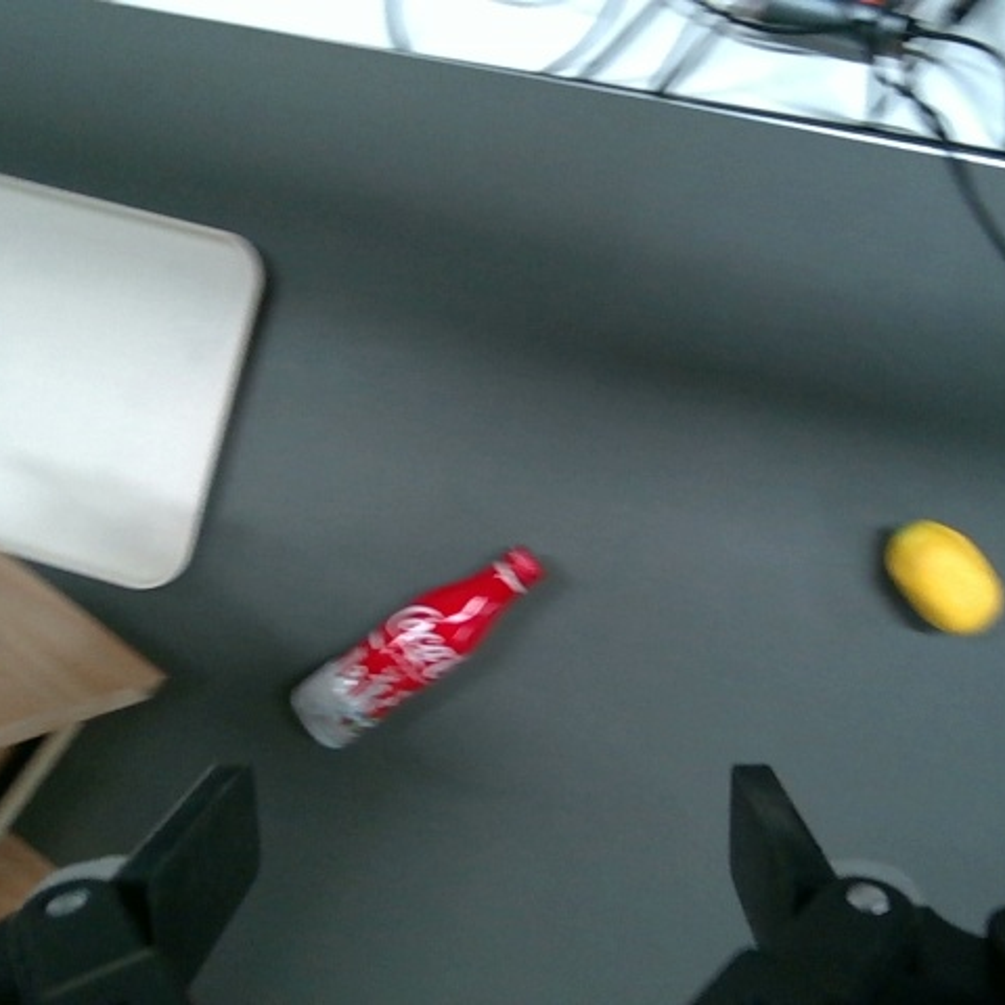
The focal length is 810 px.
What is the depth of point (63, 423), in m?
0.599
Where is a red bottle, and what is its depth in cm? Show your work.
Pixel: (438, 629)
Endpoints: (306, 725), (537, 559)
Apparent size = sqrt((537 - 306)^2 + (725 - 559)^2) = 284 px
Physical size ≈ 19.4 cm
Depth = focal length * physical size / apparent size = 810 * 19.4 / 284 = 55.3 cm
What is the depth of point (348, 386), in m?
0.590
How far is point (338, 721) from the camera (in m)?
0.546
